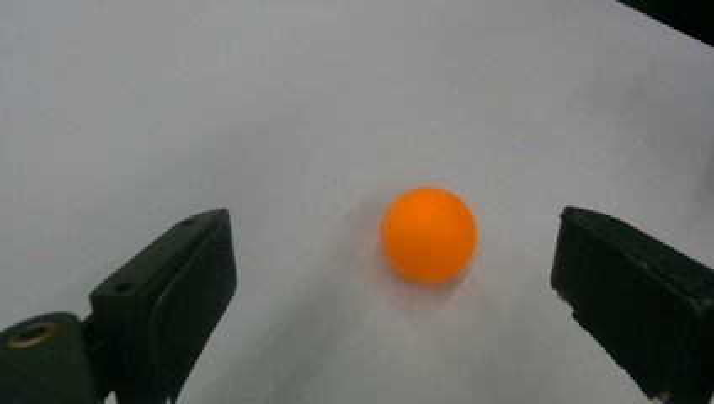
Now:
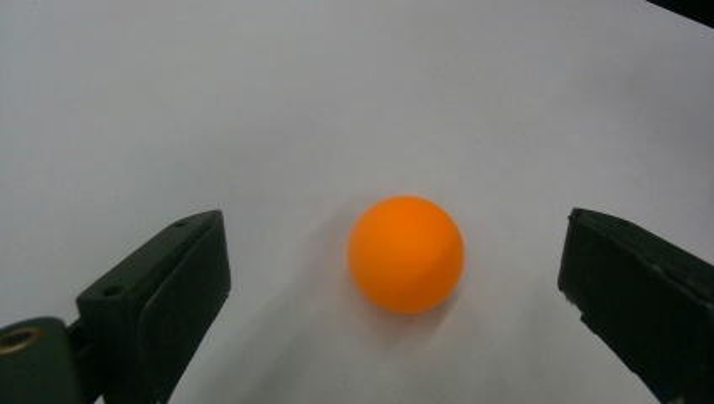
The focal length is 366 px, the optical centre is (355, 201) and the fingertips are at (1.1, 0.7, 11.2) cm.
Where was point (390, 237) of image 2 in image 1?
[415, 221]
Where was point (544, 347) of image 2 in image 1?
[540, 319]
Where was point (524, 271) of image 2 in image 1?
[525, 255]
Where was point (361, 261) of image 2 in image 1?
[390, 242]
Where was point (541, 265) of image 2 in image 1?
[540, 250]
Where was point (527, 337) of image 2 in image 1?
[526, 310]
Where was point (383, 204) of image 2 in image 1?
[410, 194]
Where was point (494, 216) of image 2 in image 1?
[501, 208]
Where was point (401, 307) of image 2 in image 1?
[421, 279]
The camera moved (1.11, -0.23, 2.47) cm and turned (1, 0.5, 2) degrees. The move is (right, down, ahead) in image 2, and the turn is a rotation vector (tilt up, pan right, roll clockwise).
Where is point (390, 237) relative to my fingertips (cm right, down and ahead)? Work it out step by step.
In image 1: (415, 221)
Lens distortion: small
With the camera's turn undone = (415, 221) rotated by (-1, -0.5, -2) degrees = (413, 225)
Disparity in x = 413 - 390 = 23 px
Pixels from centre = 413 - 355 = 58 px
Depth = (focal length × move right - pixels from centre × move ahead) / disparity = (366 × 1.11 - 58 × 2.47) / 23 = (406.26 - 143.26) / 23 = 263 / 23 = 11.4 cm
Right of the camera = (x - centre x) × depth / focal length = (390 - 355) × 11.4 / 366 = 1.1 cm
Down from the camera = (y - centre y) × depth / focal length = (237 - 201) × 11.4 / 366 = 1.1 cm
Offset = (right, down, depth) - fingertips = (1.1, 1.1, 11.4) - (1.1, 0.7, 11.2) = (0.0, 0.4, 0.2) cm
Would closing now pinch that exact spot? yes
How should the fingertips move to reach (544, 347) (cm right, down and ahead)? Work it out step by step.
In image 1: (540, 319)
Lens distortion: small
With the camera's turn undone = (540, 319) rotated by (-1, -0.5, -2) degrees = (541, 319)
Disparity in y = 319 - 347 = -28 px
Pixels from centre = 319 - 201 = 118 px
Depth = (focal length × move down - pixels from centre × move ahead) / disparity = (366 × (-0.23) - 118 × 2.47) / (-28) = (-84.18 - 291.46) / (-28) = -375.64 / (-28) = 13.4 cm
Right of the camera = (x - centre x) × depth / focal length = (544 - 355) × 13.4 / 366 = 6.9 cm
Down from the camera = (y - centre y) × depth / focal length = (347 - 201) × 13.4 / 366 = 5.3 cm
Offset = (right, down, depth) - fingertips = (6.9, 5.3, 13.4) - (1.1, 0.7, 11.2) = (5.8, 4.6, 2.2) cm
Would closing now pinch that exact spot? no
